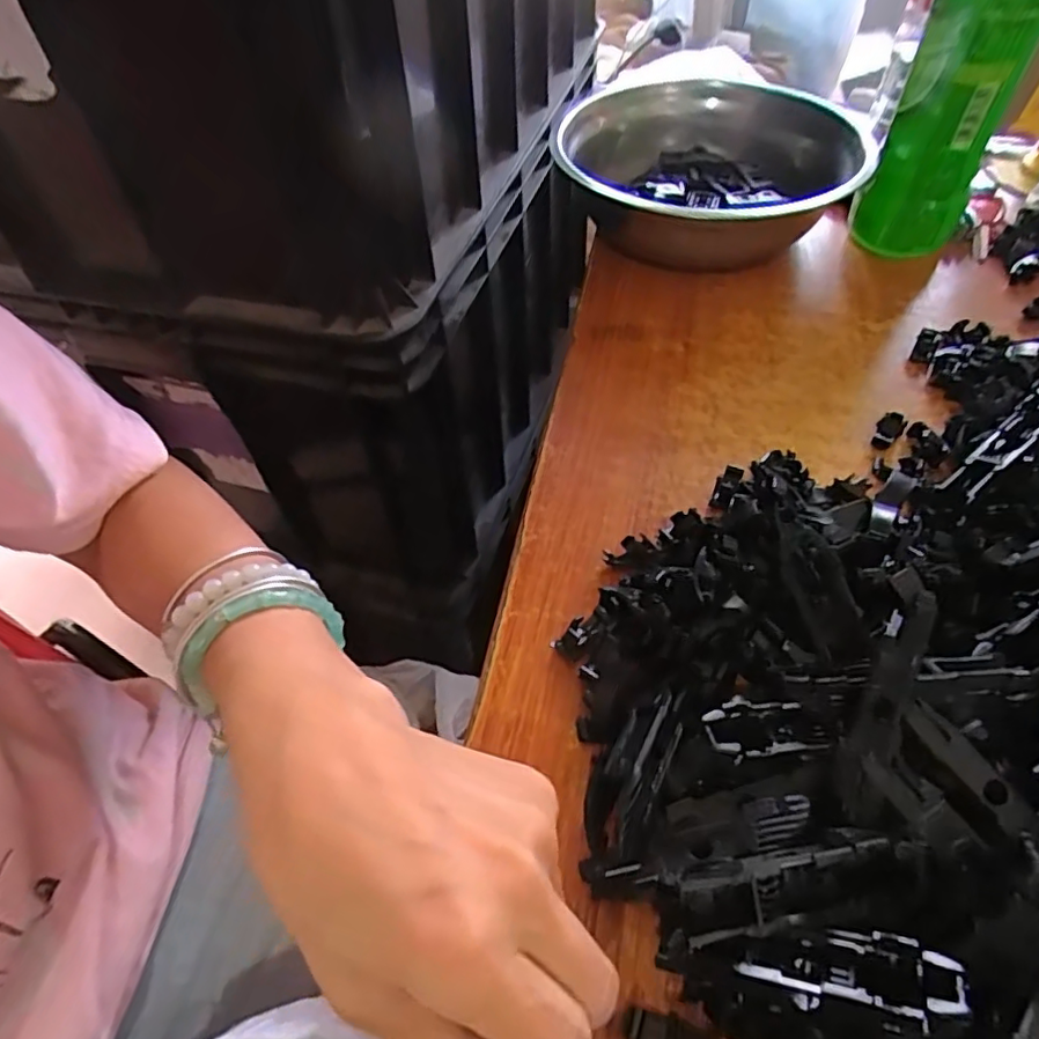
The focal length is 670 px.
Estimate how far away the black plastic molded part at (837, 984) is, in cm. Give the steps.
Endpoints: (743, 953), (972, 1013)
Actual size ≈ 6.0 cm
Size in pixels = √((972 − 743)² + (1013 − 953)²) = 237 px
Distance from the camera = focal length × actual size ÷ size in pixels = 670 × 6.0 ÷ 237 = 17.0 cm
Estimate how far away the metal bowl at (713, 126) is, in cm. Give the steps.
Endpoints: (553, 160), (877, 160)
Actual size ≈ 22.4 cm
Size in pixels = 877 − 553 = 324 px
Distance from the camera = focal length × actual size ÷ size in pixels = 670 × 22.4 ÷ 324 = 46.3 cm
